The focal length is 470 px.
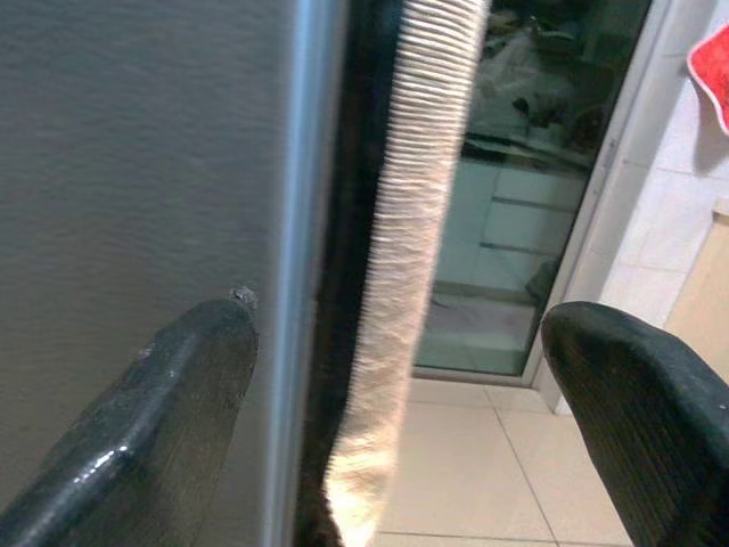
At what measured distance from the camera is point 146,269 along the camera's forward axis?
0.105 m

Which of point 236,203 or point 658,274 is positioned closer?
point 236,203

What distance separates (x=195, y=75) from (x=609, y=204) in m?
1.186

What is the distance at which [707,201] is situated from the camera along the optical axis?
1.032 m

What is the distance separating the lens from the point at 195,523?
0.071 m

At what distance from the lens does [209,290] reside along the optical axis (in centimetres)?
10.7

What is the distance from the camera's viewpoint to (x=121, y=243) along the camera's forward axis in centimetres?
11.5

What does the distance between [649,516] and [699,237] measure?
4.082 ft

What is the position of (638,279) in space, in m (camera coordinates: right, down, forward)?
(0.649, 0.009, 1.123)

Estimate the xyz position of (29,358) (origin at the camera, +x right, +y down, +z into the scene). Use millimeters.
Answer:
(-86, 20, 113)

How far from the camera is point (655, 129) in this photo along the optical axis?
99.5cm

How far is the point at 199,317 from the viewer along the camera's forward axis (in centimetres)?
7.6

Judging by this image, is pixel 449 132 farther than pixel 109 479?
Yes

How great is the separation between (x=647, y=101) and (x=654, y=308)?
0.501 meters

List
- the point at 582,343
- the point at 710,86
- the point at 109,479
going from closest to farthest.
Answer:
the point at 109,479 → the point at 582,343 → the point at 710,86

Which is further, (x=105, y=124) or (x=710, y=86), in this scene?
(x=710, y=86)

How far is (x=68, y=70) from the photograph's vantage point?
105mm

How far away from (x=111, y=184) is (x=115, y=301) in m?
0.027

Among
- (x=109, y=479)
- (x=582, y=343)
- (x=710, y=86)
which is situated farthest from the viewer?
(x=710, y=86)

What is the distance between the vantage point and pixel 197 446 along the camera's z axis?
0.066m

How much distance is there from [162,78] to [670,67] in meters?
1.161

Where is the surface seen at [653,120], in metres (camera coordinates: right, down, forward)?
(0.610, -0.340, 0.997)

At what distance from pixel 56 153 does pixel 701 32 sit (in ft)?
3.876
